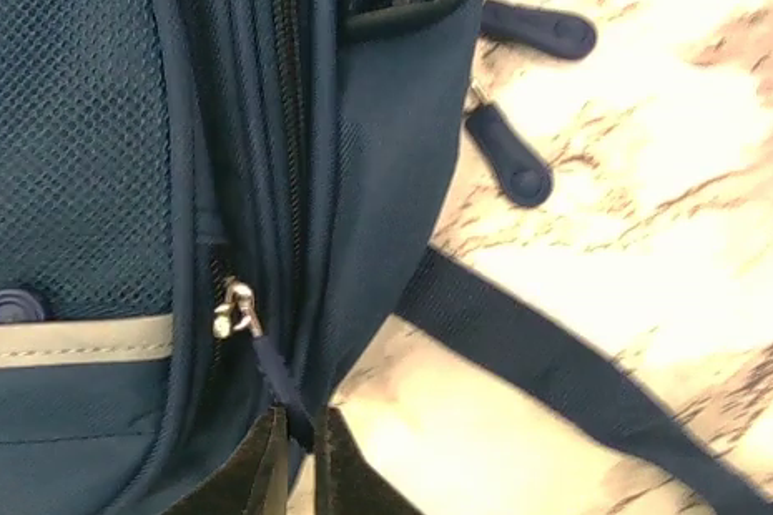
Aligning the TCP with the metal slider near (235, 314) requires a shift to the left.
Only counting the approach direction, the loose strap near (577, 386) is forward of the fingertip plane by 30 millimeters.
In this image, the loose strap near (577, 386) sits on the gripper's right.
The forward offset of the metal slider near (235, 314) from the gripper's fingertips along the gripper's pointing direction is 17 millimeters.
